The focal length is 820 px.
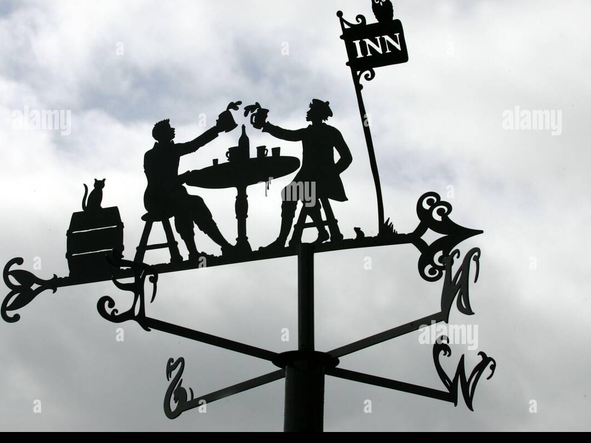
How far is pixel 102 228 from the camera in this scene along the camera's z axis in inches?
179

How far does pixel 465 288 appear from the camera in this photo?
3835 mm

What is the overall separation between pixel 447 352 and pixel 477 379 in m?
0.19

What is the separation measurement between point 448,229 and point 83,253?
1949 mm

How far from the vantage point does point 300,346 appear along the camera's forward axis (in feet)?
11.9

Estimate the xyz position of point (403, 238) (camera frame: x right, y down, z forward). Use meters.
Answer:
(0.53, 0.08, 4.01)

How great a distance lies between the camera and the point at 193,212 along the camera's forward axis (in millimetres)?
4482

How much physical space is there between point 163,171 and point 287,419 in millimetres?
1751

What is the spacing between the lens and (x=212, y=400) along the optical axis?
3794 mm

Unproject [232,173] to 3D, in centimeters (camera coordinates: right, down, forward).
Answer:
(-34, -26, 441)

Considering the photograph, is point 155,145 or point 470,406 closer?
point 470,406

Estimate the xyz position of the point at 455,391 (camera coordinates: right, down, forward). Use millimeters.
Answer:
(727, 772, 3731)

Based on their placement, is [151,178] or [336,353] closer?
[336,353]

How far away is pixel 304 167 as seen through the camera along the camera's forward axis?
14.2ft

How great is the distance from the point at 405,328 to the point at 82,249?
1866 mm

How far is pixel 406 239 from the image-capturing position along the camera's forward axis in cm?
400

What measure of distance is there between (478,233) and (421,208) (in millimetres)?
306

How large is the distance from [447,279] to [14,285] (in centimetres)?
232

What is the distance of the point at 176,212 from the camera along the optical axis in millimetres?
4492

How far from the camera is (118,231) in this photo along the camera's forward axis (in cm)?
452

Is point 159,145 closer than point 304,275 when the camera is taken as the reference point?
No
